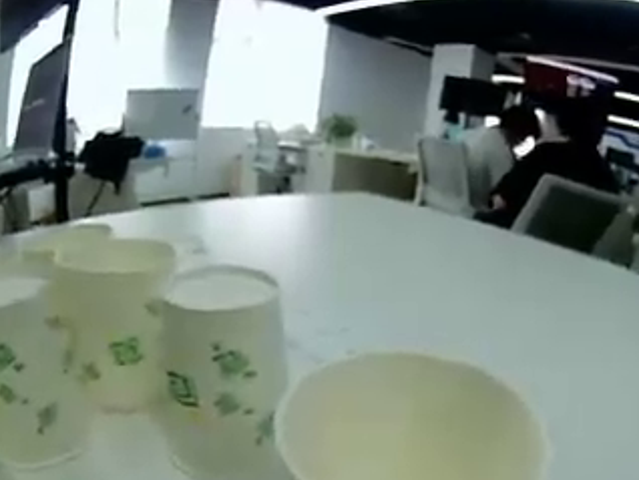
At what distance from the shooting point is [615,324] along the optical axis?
373 millimetres

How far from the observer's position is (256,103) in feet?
16.96

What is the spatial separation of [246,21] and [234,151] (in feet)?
5.59

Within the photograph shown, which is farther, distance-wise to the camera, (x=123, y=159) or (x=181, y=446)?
(x=123, y=159)

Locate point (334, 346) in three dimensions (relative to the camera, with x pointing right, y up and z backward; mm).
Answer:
(10, -78, -306)

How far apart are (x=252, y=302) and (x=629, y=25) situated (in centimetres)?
509.0

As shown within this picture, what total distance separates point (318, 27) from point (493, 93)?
9.564 feet

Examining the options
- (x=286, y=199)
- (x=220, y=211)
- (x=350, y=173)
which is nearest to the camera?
(x=220, y=211)

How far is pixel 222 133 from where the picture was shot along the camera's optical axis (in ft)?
16.41

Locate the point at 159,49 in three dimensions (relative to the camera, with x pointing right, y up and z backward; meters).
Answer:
(-1.897, 2.237, -4.330)

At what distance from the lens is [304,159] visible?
4475 mm

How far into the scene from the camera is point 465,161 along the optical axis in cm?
226.8

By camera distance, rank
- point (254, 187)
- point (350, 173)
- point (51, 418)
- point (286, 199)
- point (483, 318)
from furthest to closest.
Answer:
1. point (254, 187)
2. point (350, 173)
3. point (286, 199)
4. point (483, 318)
5. point (51, 418)

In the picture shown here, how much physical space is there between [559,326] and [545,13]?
5.11 meters

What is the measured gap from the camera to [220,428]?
0.16 metres

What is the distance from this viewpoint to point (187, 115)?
183.75 inches

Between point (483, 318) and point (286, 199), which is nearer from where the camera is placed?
point (483, 318)

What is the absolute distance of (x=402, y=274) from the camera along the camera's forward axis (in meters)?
0.48

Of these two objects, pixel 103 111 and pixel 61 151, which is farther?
pixel 103 111

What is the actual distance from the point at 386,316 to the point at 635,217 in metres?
1.74

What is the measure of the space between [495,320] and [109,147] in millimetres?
2145

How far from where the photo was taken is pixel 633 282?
0.55 meters

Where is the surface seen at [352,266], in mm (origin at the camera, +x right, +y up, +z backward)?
(39, -31, -500)
